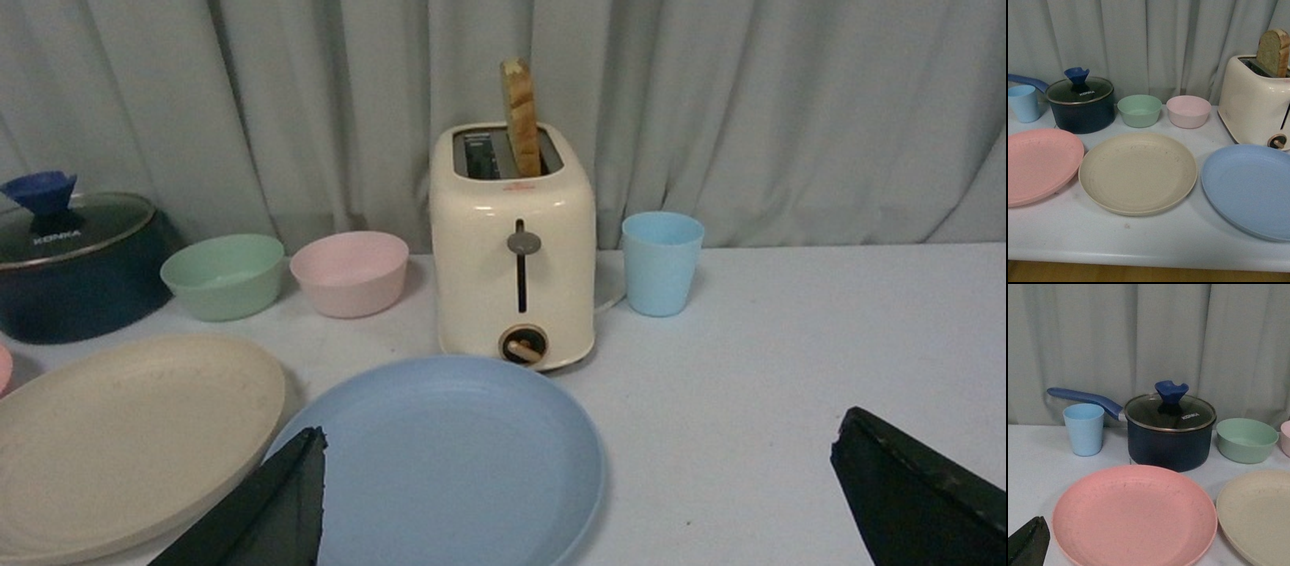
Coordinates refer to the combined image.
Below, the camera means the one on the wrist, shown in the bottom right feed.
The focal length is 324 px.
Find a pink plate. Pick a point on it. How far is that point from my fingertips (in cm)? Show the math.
Where the fingertips would meet: at (1171, 519), depth ≈ 10.2 cm
Pink plate: at (1134, 520), depth ≈ 46.7 cm
Ahead = object depth - fingertip depth = 46.7 - 10.2 = 36.5 cm
Right of the fingertips ≈ -2.1 cm
Down from the fingertips ≈ 7.8 cm
Total distance = √(ahead² + right² + down²) = √(36.5² + (-2.1)² + 7.8²) = 37.4 cm
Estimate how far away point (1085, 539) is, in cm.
43.3
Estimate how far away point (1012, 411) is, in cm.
70.5
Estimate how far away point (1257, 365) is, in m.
0.632
